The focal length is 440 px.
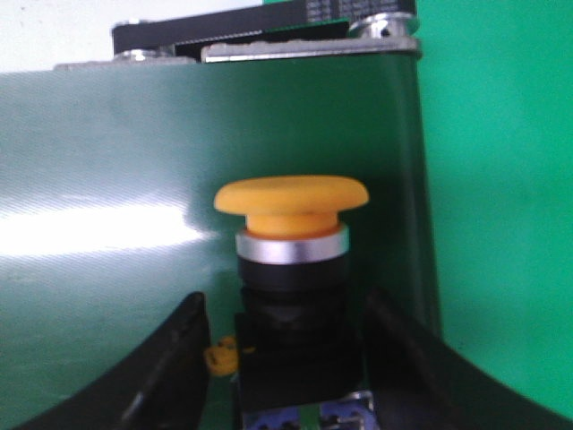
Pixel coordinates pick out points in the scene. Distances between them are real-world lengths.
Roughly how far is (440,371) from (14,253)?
137 millimetres

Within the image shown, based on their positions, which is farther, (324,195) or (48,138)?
(48,138)

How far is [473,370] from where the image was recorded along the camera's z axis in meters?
0.079

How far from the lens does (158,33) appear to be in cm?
17.7

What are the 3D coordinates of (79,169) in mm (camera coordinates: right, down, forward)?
(-69, -12, 151)

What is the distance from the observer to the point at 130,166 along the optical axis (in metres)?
0.152

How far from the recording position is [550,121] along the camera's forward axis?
0.238m

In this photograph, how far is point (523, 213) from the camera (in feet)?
0.764

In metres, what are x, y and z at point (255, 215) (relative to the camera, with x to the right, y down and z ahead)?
(-0.007, 0.003, 0.117)

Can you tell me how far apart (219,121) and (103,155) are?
0.041 m

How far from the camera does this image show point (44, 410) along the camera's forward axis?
0.480 ft

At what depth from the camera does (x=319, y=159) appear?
157 mm

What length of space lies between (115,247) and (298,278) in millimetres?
73

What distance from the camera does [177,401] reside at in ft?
0.221

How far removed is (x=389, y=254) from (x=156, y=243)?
8.2cm

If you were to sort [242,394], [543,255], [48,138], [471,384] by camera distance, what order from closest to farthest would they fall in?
[471,384] → [242,394] → [48,138] → [543,255]

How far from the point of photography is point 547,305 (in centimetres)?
23.1

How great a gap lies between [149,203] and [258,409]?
0.081 metres

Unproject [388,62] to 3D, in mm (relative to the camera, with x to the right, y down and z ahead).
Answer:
(38, -52, 161)

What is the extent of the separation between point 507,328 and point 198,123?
0.186 meters

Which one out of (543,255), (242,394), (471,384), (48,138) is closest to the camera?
(471,384)

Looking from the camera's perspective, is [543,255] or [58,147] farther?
[543,255]
